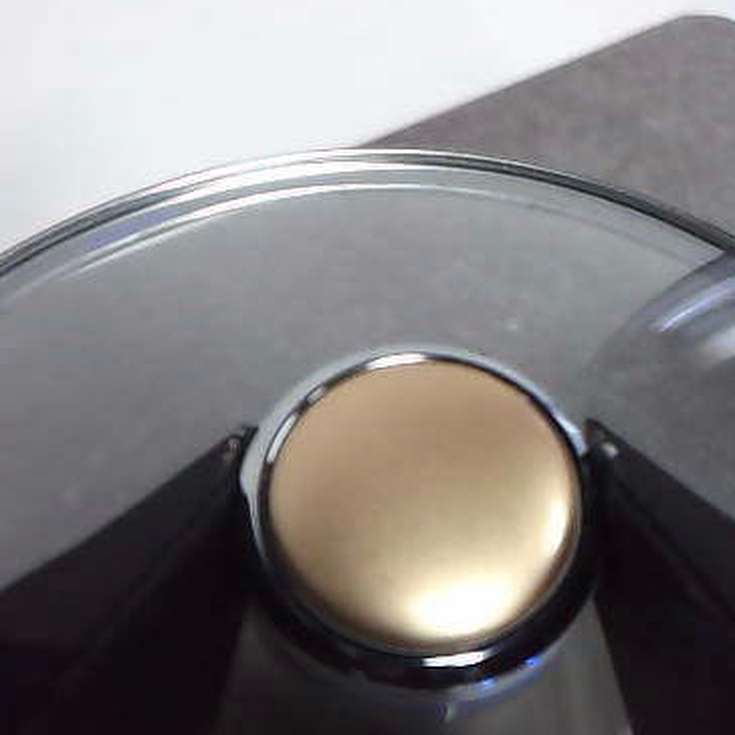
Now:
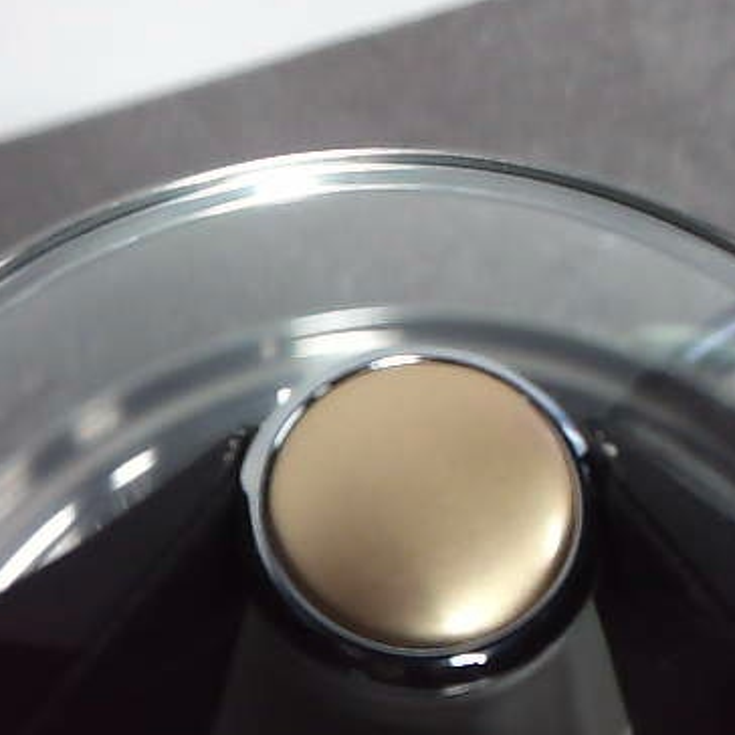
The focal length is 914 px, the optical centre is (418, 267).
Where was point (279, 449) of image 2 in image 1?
moved
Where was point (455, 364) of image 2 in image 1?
moved
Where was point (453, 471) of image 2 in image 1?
moved
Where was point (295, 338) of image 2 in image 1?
hidden
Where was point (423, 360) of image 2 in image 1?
moved
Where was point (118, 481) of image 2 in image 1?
hidden
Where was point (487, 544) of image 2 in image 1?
moved
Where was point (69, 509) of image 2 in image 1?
hidden
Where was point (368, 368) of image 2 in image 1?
moved
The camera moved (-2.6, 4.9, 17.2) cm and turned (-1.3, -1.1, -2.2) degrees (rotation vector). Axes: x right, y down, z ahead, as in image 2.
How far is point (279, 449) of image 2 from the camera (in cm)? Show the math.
Match in image 1: it moved, so can't triangulate
Estimated depth ~ 10.5 cm
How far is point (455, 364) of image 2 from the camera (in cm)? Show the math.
Match in image 1: it moved, so can't triangulate
Estimated depth ~ 11.2 cm
